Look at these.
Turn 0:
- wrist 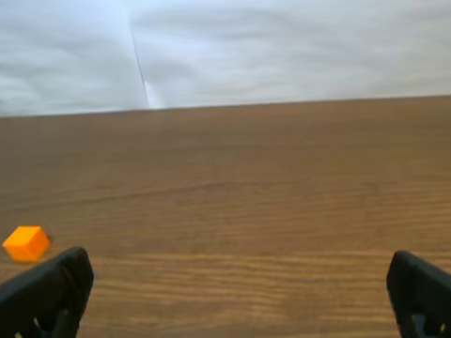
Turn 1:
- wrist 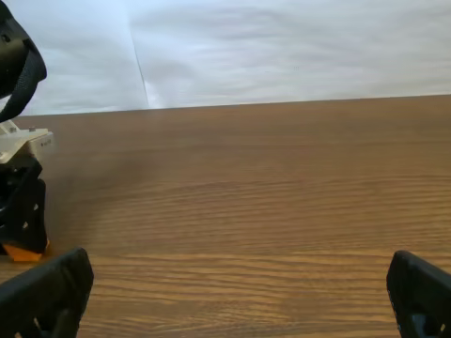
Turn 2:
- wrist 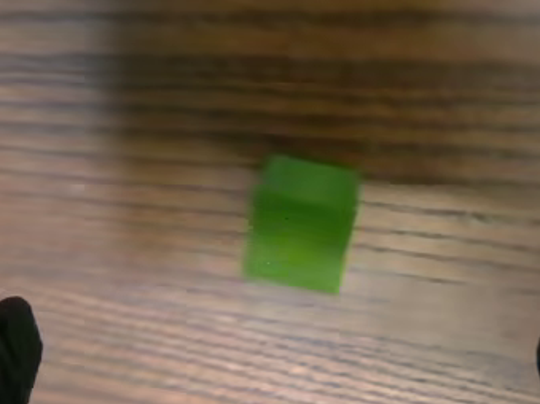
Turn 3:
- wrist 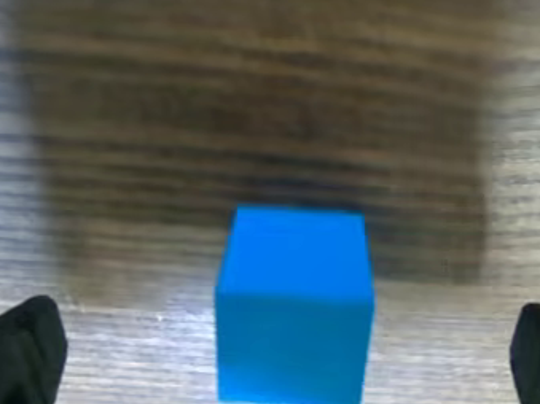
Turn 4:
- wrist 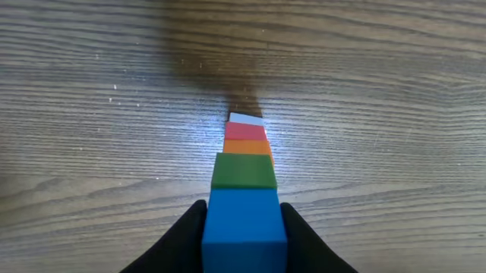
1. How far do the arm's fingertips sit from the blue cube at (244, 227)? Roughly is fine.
2cm
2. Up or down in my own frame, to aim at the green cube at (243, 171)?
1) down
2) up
2) up
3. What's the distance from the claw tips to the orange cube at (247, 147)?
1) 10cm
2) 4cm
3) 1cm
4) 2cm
2) 4cm
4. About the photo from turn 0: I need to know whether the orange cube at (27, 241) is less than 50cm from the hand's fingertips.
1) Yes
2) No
1) Yes
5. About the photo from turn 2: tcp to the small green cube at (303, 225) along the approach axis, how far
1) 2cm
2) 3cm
2) 3cm
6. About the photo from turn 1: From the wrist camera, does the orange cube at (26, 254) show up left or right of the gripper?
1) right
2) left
2) left
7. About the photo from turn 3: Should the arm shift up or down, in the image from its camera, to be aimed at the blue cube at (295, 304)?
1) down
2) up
2) up
